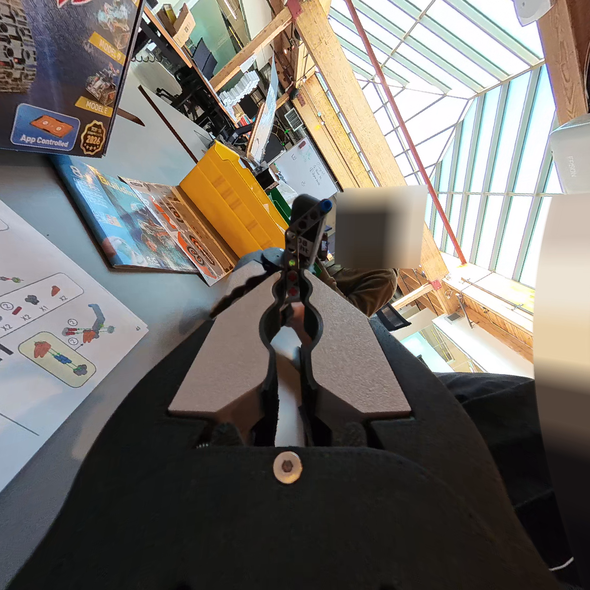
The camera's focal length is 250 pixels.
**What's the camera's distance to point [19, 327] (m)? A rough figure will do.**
Close to 0.13 meters.

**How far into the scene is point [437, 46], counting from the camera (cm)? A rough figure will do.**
Around 476 centimeters.

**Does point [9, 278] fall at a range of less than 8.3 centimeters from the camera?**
nope

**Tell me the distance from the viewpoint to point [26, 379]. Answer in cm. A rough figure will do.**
I'd estimate 12 centimeters.

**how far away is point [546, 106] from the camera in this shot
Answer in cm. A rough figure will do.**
I'd estimate 392 centimeters.

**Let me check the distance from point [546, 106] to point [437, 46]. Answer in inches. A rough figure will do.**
It's about 92 inches.

